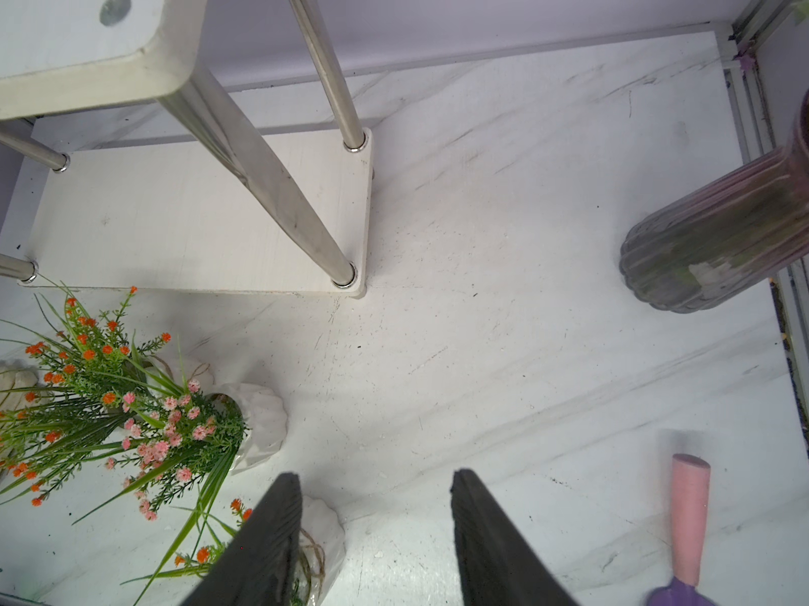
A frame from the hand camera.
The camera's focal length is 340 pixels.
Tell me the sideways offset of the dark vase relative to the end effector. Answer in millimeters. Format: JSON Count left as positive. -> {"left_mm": -270}
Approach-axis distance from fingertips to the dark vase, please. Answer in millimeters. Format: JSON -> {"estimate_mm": 173}
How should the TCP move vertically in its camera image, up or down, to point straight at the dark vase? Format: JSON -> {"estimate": "up"}
